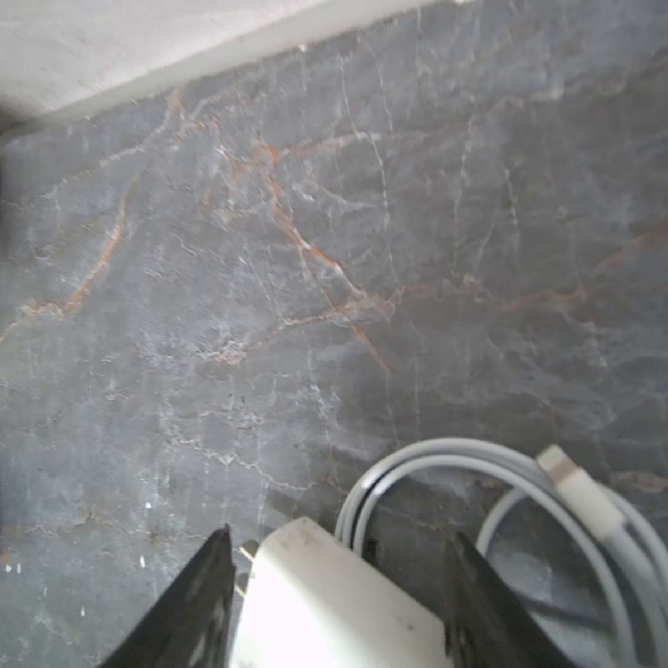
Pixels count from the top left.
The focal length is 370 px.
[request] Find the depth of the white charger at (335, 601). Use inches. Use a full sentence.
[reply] Looking through the camera, the white charger at (335, 601) is about 3.7 inches away.
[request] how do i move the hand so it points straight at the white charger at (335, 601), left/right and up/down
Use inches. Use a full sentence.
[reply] To aim the arm at the white charger at (335, 601), jog it 0.0 inches to the right and 0.5 inches down.
